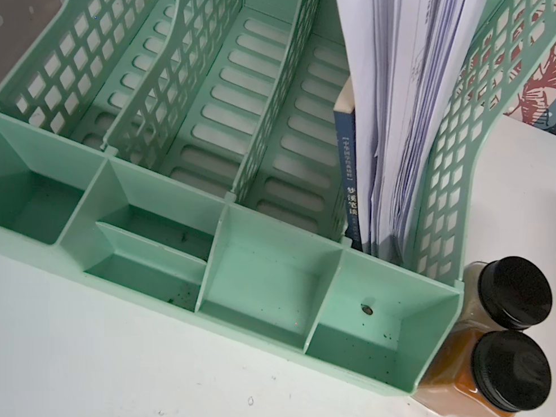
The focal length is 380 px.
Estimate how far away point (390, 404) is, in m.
0.302
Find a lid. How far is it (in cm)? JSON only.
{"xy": [511, 367], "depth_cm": 21.9}
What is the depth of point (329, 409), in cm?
29.2
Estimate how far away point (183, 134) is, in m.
0.350
